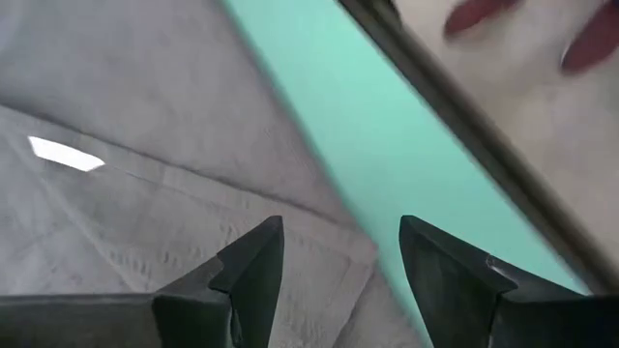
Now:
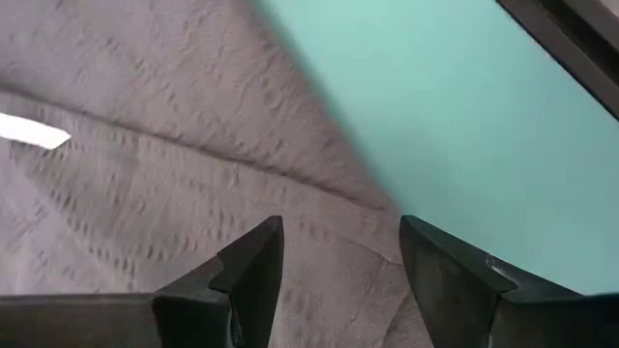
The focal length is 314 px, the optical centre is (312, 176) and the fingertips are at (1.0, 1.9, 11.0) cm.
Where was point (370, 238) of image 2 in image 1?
[343, 247]
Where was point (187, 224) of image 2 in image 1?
[200, 236]
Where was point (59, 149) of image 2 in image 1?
[92, 171]
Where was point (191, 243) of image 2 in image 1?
[201, 251]
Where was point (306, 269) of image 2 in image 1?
[295, 270]
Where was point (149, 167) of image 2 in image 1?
[172, 191]
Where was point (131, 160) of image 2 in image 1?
[156, 185]
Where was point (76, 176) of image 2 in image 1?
[106, 194]
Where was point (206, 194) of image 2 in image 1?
[220, 214]
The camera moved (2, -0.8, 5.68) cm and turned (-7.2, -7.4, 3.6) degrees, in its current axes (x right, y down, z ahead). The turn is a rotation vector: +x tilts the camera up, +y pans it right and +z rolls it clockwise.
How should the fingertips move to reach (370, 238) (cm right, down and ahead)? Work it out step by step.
Match in image 1: (343, 247)
Lens distortion: small
With the camera's turn undone = (343, 247) rotated by (7.2, 7.4, -3.6) degrees = (387, 204)
Disparity in y = 204 − 238 = -34 px
Pixels from centre = 204 − 176 = 28 px
Depth = (focal length × move down − pixels from centre × move ahead) / disparity = (314 × (-0.8) − 28 × 5.68) / (-34) = (-251.2 − 159.04) / (-34) = -410.24 / (-34) = 12.1 cm
Right of the camera = (x − centre x) × depth / focal length = (370 − 312) × 12.1 / 314 = 2.2 cm
Down from the camera = (y − centre y) × depth / focal length = (238 − 176) × 12.1 / 314 = 2.4 cm
From the fingertips = (right, down, depth) − fingertips = (2.2, 2.4, 12.1) − (1.0, 1.9, 11.0) = (1.2, 0.5, 1.1) cm
Between the fingers? maybe
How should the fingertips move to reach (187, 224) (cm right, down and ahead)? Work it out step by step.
Match in image 1: (200, 236)
Lens distortion: small
With the camera's turn undone = (200, 236) rotated by (7.2, 7.4, -3.6) degrees = (248, 200)
Disparity in x = 248 − 187 = 61 px
Pixels from centre = 248 − 312 = -64 px
Depth = (focal length × move right − pixels from centre × move ahead) / disparity = (314 × 2 − (-64) × 5.68) / 61 = (628 − (-363.52)) / 61 = 991.52 / 61 = 16.3 cm
Right of the camera = (x − centre x) × depth / focal length = (187 − 312) × 16.3 / 314 = -6.5 cm
Down from the camera = (y − centre y) × depth / focal length = (224 − 176) × 16.3 / 314 = 2.5 cm
From the fingertips = (right, down, depth) − fingertips = (-6.5, 2.5, 16.3) − (1.0, 1.9, 11.0) = (-7.5, 0.6, 5.3) cm
Between the fingers? no
